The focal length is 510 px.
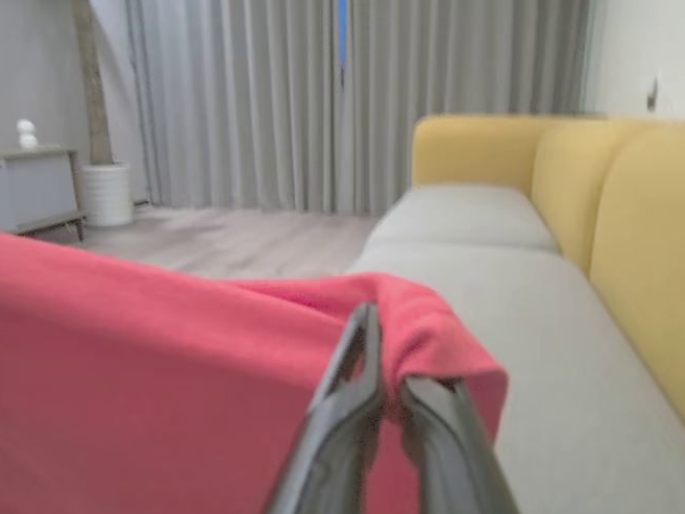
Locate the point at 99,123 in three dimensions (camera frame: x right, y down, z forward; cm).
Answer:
(-136.8, -75.4, 305.4)

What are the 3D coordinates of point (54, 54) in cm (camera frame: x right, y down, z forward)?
(-158.9, -112.0, 300.3)

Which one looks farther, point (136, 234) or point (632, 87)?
point (136, 234)

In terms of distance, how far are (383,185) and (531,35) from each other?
4.138ft

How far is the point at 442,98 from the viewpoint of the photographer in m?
3.199

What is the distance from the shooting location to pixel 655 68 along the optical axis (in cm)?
170.6

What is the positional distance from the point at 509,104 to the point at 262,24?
1645 mm

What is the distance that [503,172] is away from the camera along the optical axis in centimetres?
236.4

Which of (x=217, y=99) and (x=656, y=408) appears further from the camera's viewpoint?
(x=217, y=99)

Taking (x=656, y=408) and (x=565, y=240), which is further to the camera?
(x=565, y=240)

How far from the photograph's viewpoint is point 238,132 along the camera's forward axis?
359.8 cm

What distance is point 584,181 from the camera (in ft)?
4.321

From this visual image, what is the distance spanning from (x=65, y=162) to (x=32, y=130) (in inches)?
8.98

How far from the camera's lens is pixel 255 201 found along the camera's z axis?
3.683 m

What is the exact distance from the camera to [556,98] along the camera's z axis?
3.034m

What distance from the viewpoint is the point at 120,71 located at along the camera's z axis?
11.763 ft

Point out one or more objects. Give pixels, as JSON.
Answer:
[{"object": "garment", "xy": [33, 381]}]

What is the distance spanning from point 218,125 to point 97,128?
2.627 ft
